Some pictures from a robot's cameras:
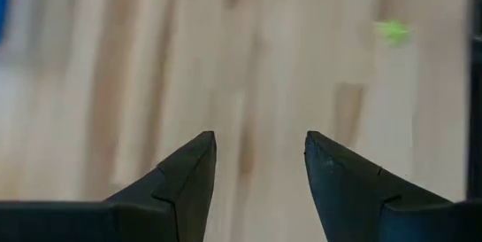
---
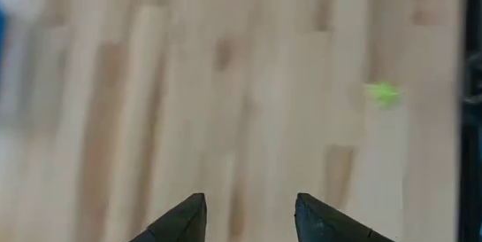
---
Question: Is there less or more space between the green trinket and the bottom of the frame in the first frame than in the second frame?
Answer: More.

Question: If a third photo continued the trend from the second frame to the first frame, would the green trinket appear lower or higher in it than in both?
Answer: Higher.

